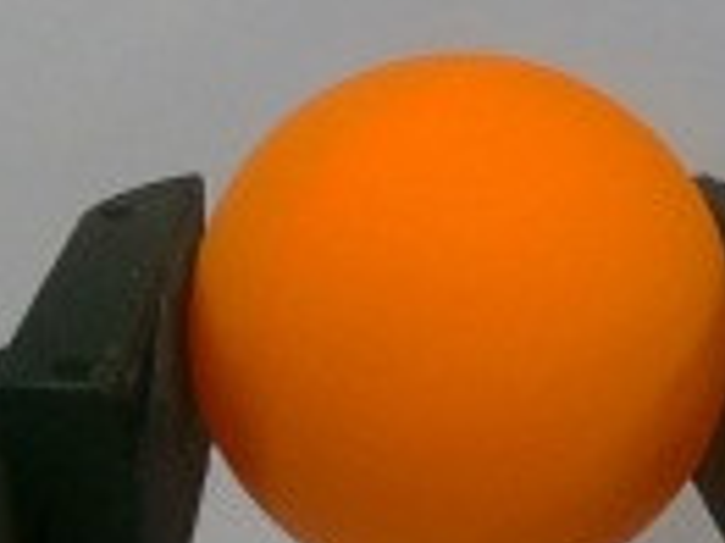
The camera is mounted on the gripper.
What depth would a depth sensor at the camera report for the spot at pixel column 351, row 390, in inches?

3.3

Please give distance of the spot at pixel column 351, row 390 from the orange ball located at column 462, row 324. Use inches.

0.4

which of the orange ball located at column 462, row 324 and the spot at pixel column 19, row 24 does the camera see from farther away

spot at pixel column 19, row 24

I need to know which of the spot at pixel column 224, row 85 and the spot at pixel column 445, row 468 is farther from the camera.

spot at pixel column 224, row 85

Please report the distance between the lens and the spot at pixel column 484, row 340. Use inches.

3.2

